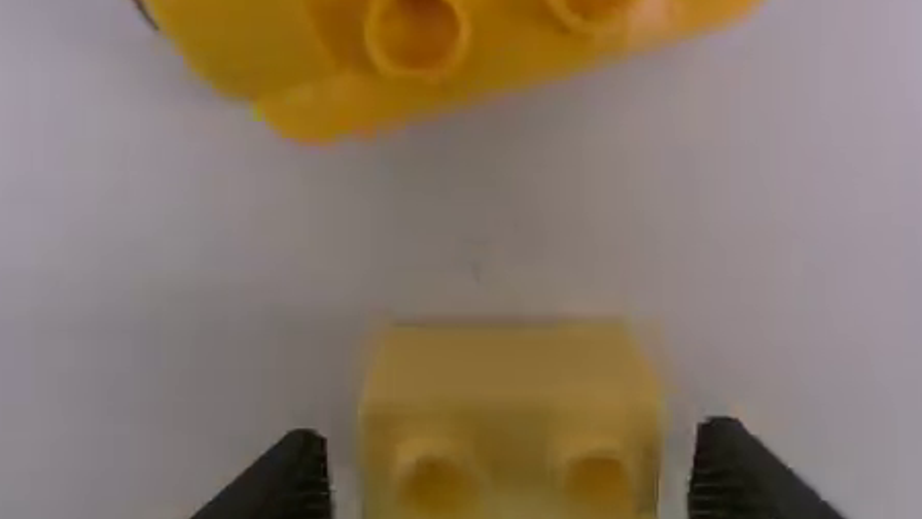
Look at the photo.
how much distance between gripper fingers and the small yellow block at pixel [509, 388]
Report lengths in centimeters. Around 1.5 cm
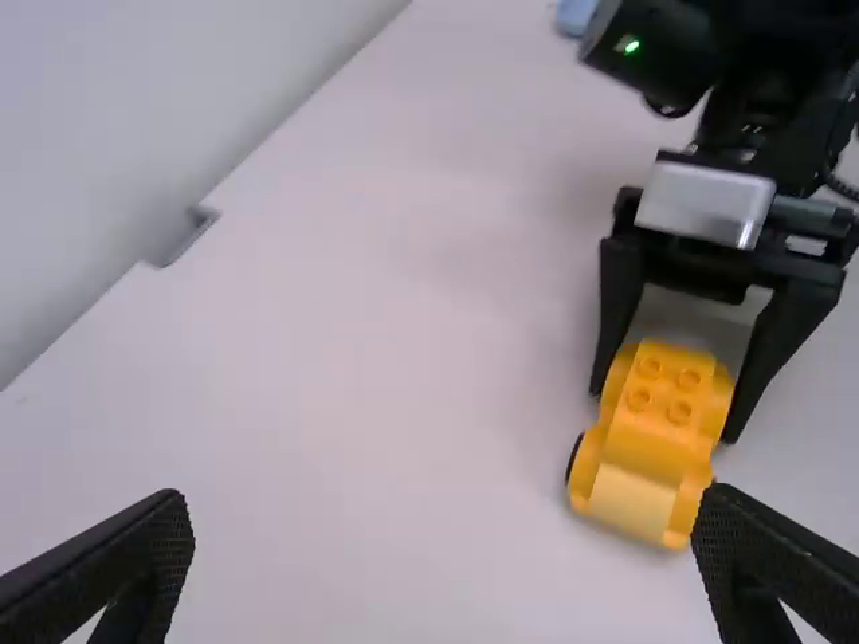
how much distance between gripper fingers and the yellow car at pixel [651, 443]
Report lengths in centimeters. Around 15.2 cm
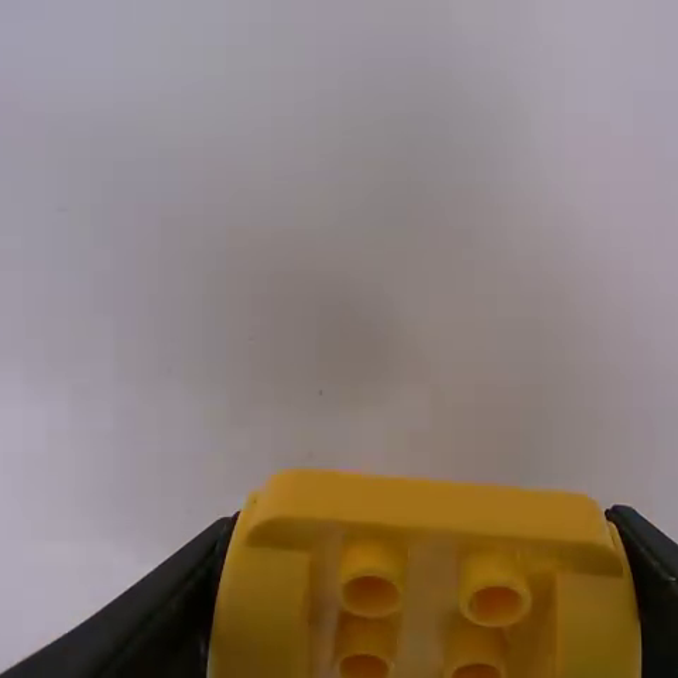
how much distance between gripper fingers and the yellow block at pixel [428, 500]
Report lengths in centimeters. Around 1.9 cm
